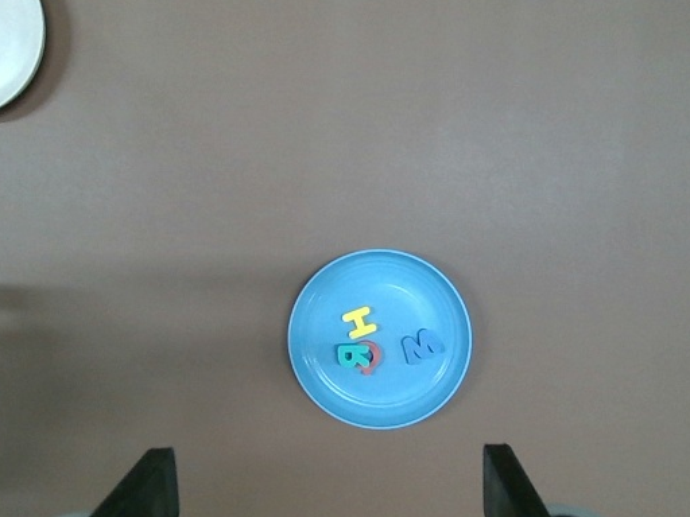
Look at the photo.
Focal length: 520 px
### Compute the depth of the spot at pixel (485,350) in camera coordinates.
57.1 centimeters.

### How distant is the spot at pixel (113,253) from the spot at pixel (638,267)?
58.4 centimeters.

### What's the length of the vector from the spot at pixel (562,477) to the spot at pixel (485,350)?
17.0 centimeters.

